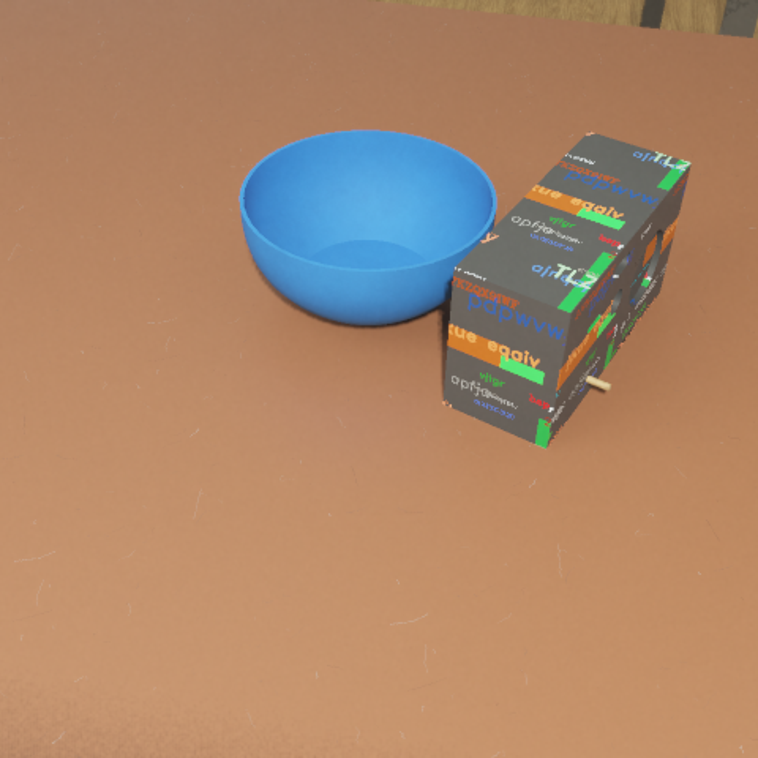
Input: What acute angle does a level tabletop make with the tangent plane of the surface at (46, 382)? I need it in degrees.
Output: roughly 0°
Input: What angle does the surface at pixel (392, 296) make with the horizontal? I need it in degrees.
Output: roughly 80°
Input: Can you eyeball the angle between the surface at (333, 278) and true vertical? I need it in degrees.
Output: roughly 2°
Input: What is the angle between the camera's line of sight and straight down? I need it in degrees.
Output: roughly 48°
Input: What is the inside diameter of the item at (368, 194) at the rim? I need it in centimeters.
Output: roughly 15 centimetres
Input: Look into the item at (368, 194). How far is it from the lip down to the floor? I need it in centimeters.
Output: roughly 6 centimetres
